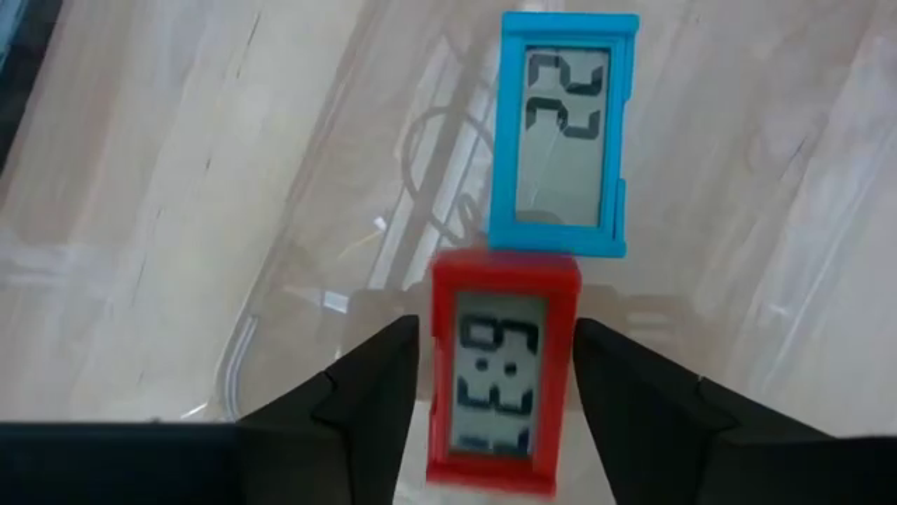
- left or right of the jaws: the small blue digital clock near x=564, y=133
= right
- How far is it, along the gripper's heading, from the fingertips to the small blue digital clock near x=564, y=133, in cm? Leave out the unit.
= 2.8
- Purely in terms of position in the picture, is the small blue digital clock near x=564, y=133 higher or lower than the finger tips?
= higher
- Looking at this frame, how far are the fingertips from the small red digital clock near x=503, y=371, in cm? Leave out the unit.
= 1.0
